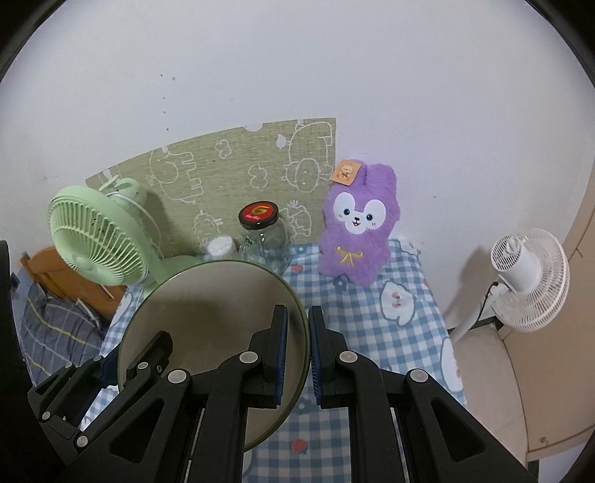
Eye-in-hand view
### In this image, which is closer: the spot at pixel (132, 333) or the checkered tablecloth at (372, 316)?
the spot at pixel (132, 333)

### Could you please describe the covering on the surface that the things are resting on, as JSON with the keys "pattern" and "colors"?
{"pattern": "checkered", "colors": ["blue", "white"]}

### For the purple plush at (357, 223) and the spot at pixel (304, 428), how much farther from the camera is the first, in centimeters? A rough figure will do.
12 centimetres

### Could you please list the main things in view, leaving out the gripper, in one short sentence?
There is a green fan, a white fan, a glass jar with a dark and red lid, a purple plush toy, a large round greyish-beige object and a patterned green cloth or sheet.

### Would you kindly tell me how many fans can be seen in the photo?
Two fans.

